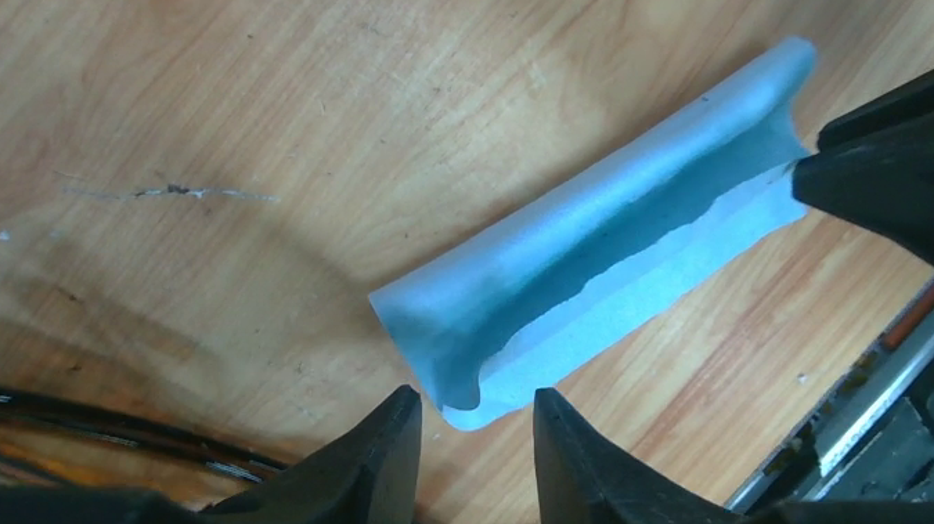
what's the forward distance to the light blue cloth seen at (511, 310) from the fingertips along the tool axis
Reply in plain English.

Depth-wise, along the approach, the light blue cloth seen at (511, 310) lies in front of the fingers by 29 mm.

